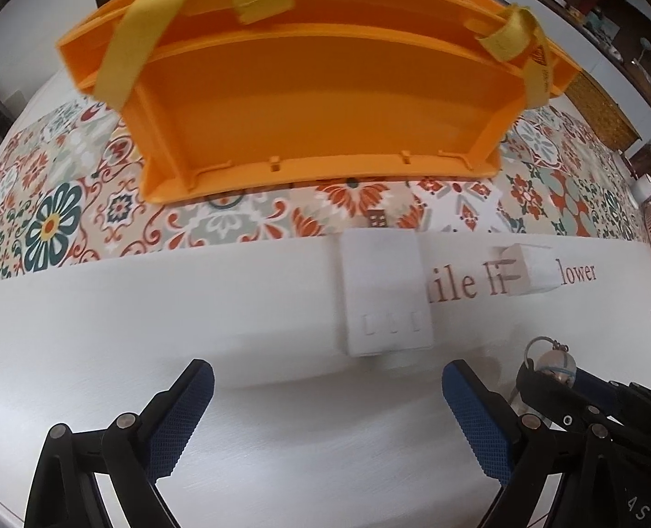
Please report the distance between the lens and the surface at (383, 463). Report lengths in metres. The depth is 0.132 metres.
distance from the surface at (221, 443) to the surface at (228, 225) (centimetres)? The distance is about 13.6 centimetres.
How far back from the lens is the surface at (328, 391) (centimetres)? I'd say 14.7 centimetres.
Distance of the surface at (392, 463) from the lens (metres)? About 0.132 metres from the camera.
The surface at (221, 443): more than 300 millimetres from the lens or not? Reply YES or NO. NO
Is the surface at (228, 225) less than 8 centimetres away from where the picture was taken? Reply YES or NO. NO
